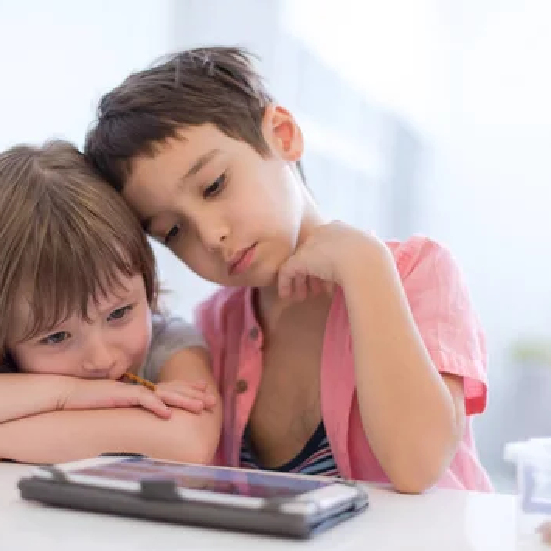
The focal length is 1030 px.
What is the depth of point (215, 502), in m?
0.63
